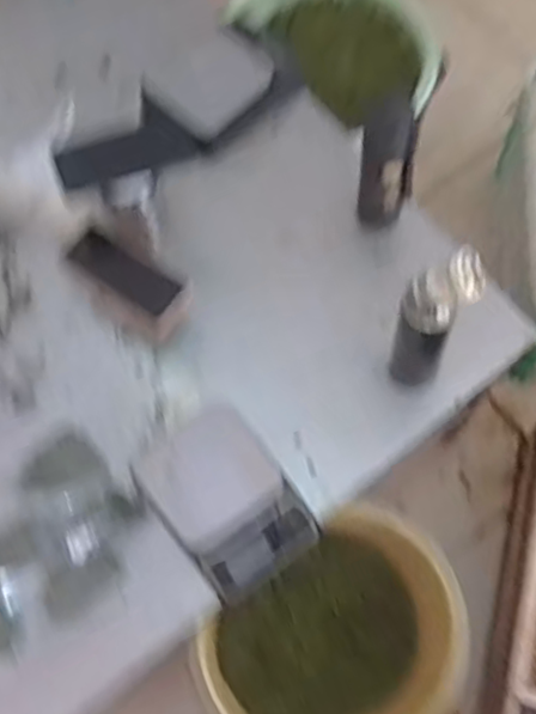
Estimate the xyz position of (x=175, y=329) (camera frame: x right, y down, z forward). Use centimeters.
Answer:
(-12.5, -3.4, 112.9)

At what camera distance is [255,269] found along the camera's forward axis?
45.27 inches

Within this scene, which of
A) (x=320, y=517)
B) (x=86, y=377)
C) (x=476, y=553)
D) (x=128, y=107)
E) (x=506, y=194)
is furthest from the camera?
(x=506, y=194)

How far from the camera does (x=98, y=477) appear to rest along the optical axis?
106.0cm

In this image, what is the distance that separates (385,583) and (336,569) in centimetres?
8.2

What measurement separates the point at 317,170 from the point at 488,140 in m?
1.046

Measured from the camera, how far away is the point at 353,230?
3.855ft

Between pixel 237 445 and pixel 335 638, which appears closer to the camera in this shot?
pixel 237 445

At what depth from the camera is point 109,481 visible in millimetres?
1060

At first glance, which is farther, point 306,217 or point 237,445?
point 306,217

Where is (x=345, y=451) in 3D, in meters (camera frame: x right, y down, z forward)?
(0.105, 0.129, 1.070)

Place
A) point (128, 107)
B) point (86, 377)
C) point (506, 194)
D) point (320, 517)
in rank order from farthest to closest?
point (506, 194), point (128, 107), point (86, 377), point (320, 517)

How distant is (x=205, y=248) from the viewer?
3.771 ft

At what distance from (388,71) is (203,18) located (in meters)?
0.350

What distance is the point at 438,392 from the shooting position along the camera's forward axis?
3.590 feet

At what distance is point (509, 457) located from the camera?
1545 millimetres

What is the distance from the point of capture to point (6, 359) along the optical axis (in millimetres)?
1154

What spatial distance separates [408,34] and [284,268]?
0.615 m

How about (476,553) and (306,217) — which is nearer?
(306,217)

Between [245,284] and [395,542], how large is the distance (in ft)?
1.401

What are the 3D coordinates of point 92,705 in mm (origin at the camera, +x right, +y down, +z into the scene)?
(-216, 429, 965)

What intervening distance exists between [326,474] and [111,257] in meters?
0.399

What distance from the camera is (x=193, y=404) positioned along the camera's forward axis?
1.098 meters
